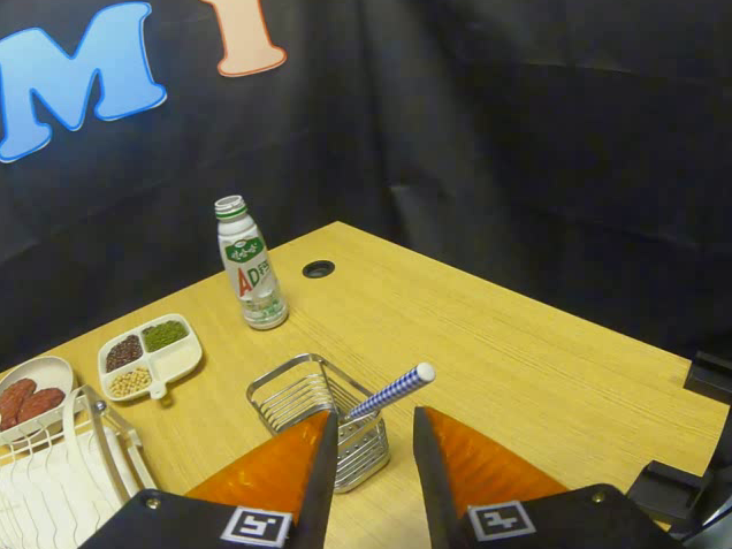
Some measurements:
What distance separates the white bottle @ (251,265) from the camera? Roughly is fine. Write numbers in words.
Answer:
forty-five centimetres
The wooden table @ (548,356) — depth? Roughly is fine. Write numbers in words.
Answer:
thirty-eight centimetres
dist the wooden table @ (548,356) to the white bottle @ (251,265)? Roughly is fine. Write numbers in words.
Answer:
thirty-seven centimetres
